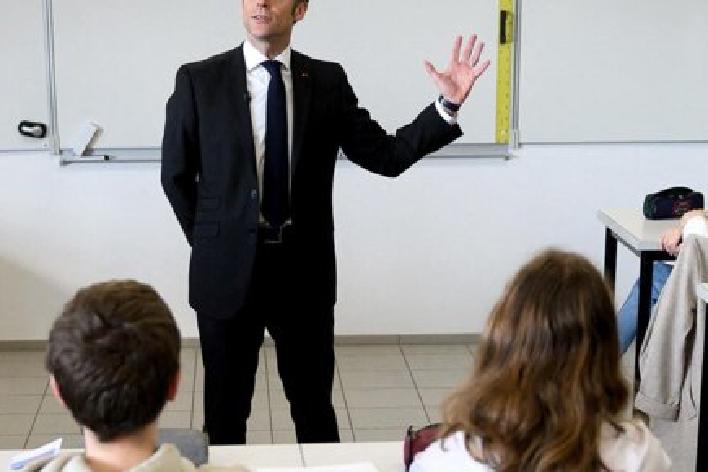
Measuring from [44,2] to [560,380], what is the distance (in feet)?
12.6

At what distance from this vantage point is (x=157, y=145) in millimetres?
5339

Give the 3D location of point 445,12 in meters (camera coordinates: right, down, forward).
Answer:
(0.37, -0.92, 5.33)

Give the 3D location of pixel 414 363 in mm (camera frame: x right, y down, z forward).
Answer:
(252, 535, 5411)

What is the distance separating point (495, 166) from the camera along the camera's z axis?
5.54 metres

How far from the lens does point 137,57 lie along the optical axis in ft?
17.2

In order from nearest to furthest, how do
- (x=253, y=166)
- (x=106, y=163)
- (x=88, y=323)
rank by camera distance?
(x=88, y=323) → (x=253, y=166) → (x=106, y=163)

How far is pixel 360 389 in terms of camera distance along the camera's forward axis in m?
5.06

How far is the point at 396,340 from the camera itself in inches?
224

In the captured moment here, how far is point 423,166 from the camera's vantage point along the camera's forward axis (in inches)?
217

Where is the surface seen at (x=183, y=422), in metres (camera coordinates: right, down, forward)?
(-0.62, 0.68, 4.67)

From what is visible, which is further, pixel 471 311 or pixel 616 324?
pixel 471 311

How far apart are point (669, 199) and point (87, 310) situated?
2.98 meters

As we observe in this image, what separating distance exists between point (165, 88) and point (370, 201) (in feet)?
3.25

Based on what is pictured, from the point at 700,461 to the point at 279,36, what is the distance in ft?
5.24

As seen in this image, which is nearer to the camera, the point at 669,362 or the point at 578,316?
the point at 578,316

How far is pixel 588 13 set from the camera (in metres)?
5.38

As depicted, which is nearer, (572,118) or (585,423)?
(585,423)

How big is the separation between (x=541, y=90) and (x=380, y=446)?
3.17m

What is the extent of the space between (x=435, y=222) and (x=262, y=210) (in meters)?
2.30

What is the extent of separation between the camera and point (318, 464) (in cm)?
242

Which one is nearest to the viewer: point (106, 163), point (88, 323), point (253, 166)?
point (88, 323)

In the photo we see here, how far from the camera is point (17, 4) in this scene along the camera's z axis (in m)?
5.17
